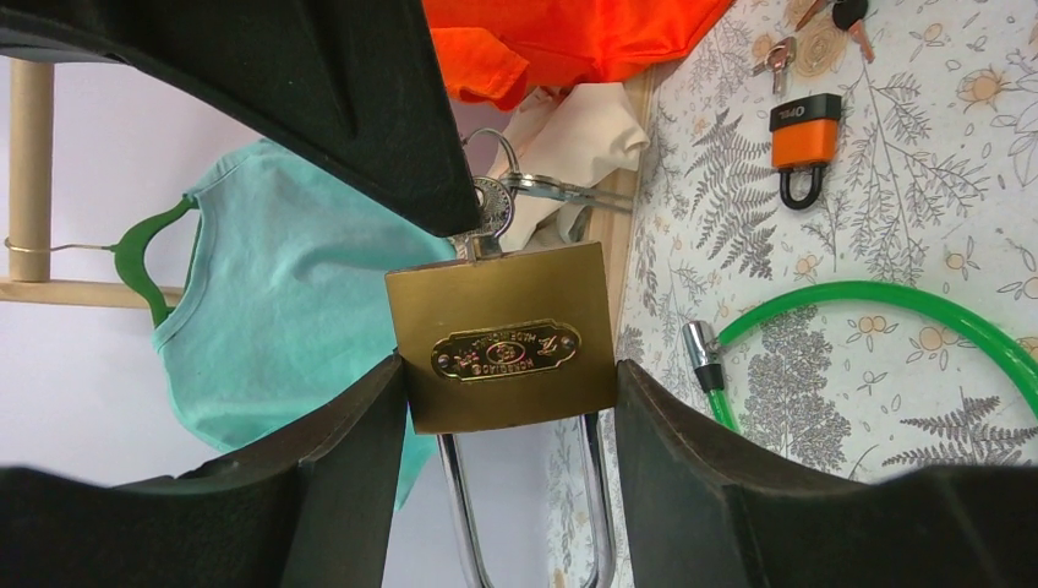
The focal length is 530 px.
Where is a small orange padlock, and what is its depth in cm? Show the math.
Location: (806, 119)
Edges: (806, 98), (806, 207)
Size in the image = 207 - 98 = 109 px
Physical size ≈ 7.1 cm
Depth = focal length × physical size / size in the image = 530 × 7.1 / 109 = 34.5 cm
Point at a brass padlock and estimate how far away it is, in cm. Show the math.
Location: (498, 315)
Edges: (398, 346), (607, 316)
Size in the image = √((607 - 398)² + (346 - 316)²) = 211 px
Physical size ≈ 5.5 cm
Depth = focal length × physical size / size in the image = 530 × 5.5 / 211 = 13.8 cm
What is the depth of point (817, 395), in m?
0.346
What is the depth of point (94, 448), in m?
0.565
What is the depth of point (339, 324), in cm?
52.1
